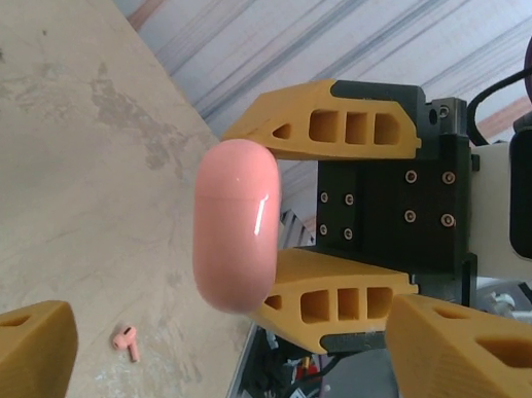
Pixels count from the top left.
The real-world length of the charging case comes to approximately 1.7 inches.
The charging case is approximately 0.8 inches in width.
